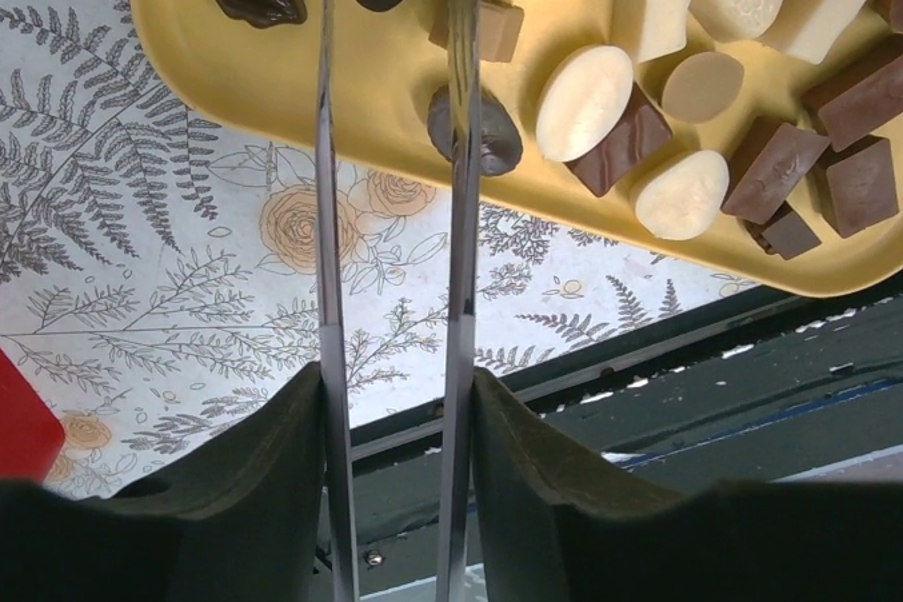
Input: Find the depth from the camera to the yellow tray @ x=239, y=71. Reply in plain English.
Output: Roughly 18.9 centimetres.
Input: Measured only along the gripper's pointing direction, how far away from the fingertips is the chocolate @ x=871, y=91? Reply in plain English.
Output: 9.2 centimetres forward.
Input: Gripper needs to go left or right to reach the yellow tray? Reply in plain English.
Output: Pretty sure it's left.
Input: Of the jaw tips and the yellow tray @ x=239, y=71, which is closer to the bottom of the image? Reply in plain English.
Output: The jaw tips are closer to the bottom edge than the yellow tray @ x=239, y=71.
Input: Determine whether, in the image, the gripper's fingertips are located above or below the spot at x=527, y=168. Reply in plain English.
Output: In the image, the gripper's fingertips are below the spot at x=527, y=168.
